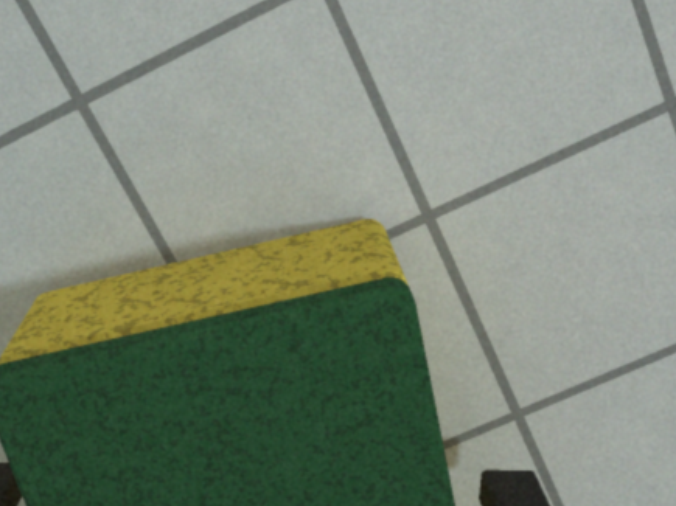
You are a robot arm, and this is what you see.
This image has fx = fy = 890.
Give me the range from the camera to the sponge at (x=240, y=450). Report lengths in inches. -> 5.5 in
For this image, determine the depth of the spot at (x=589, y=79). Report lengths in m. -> 0.162 m
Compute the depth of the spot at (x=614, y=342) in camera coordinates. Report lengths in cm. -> 18.1 cm
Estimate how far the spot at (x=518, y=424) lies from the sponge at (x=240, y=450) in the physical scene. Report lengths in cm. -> 6.9 cm
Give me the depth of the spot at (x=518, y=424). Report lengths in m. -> 0.185 m
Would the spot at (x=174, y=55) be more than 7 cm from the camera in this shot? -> yes
